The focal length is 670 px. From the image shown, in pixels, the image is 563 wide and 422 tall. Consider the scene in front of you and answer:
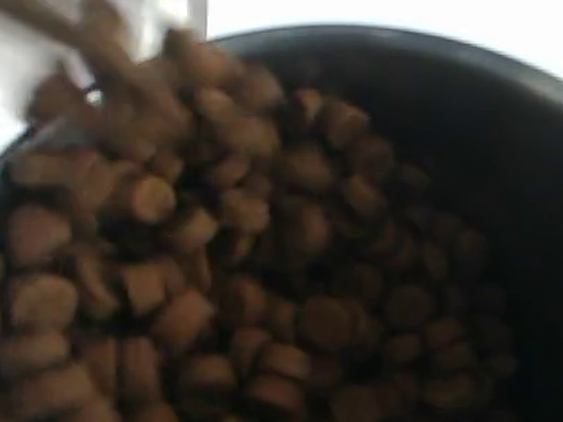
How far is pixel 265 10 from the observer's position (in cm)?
37.3

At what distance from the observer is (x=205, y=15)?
39.7 centimetres

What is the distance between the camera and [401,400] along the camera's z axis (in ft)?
0.27

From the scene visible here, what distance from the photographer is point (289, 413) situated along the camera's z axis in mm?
74

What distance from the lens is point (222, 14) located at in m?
0.39
